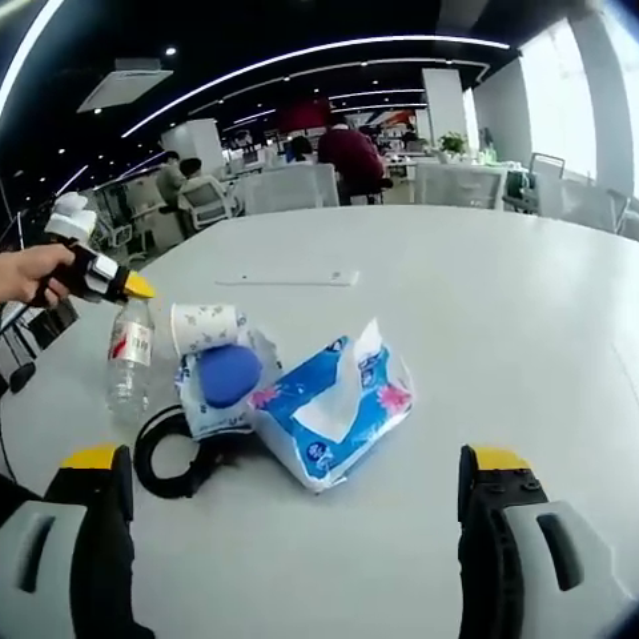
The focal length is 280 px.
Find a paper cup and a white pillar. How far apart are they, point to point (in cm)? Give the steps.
Paper cup: pixel (201, 326), depth ≈ 35.0 cm
White pillar: pixel (195, 139), depth ≈ 435.4 cm
Gap in the image plane ≈ 394.7 cm
Depth gap = 435.4 - 35.0 = 400.4 cm
Straight-line distance = sqrt(gap in the image plane^2 + depth gap^2) = sqrt(394.7^2 + 400.4^2) = 562.2 cm
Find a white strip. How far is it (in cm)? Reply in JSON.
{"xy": [189, 93], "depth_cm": 327.2}
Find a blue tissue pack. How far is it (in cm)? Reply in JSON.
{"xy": [334, 405], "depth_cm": 20.4}
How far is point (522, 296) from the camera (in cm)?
35.7
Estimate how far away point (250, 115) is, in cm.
452.9
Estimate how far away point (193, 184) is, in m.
2.52
